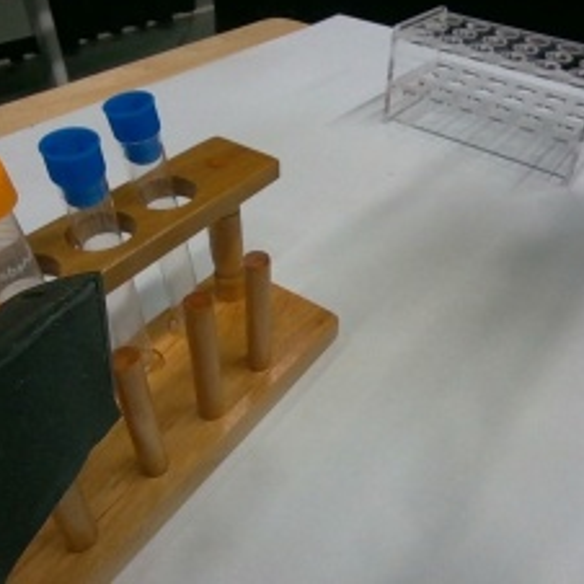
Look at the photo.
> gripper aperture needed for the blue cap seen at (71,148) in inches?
0.6
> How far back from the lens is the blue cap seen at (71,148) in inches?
6.1
